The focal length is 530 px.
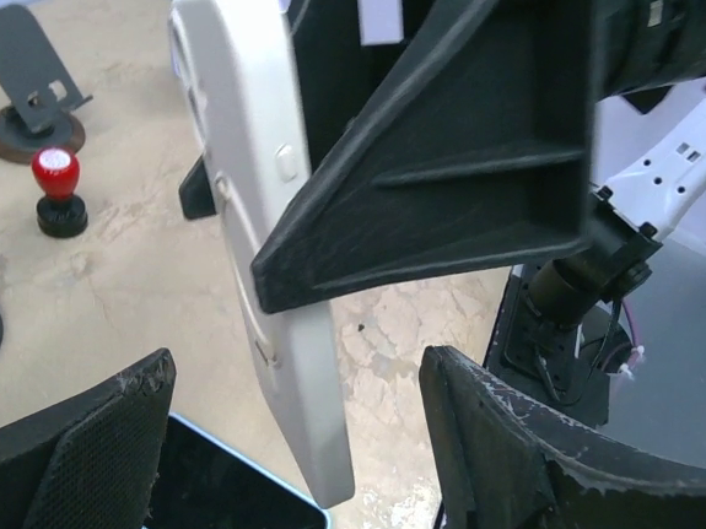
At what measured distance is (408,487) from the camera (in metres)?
0.408

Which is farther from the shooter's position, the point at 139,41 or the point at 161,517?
the point at 139,41

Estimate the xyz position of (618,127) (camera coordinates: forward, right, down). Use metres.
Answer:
(0.718, 0.355, -0.184)

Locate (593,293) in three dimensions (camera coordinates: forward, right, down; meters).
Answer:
(0.503, 0.226, 0.028)

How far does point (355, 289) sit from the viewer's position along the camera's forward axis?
12.1 centimetres

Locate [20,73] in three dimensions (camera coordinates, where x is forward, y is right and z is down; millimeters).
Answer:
(460, -298, -172)

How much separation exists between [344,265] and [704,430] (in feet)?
1.849

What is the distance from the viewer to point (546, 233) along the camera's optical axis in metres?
0.131

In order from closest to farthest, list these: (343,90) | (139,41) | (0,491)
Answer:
1. (0,491)
2. (343,90)
3. (139,41)

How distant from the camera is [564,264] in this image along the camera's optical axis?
0.513 m

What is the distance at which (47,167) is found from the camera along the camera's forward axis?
409mm

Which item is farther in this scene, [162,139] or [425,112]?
[162,139]

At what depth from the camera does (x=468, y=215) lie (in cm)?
12.9

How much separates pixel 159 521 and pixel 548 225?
316 millimetres

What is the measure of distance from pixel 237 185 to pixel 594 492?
9.9cm

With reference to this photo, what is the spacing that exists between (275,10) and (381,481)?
0.373 m

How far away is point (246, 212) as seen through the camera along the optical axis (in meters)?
0.129

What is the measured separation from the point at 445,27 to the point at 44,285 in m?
0.423

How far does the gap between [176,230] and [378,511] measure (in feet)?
1.018

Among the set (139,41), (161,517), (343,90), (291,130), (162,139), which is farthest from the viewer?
(139,41)

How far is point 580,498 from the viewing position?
65 mm

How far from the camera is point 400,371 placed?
477 millimetres

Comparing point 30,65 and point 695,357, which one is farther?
point 695,357
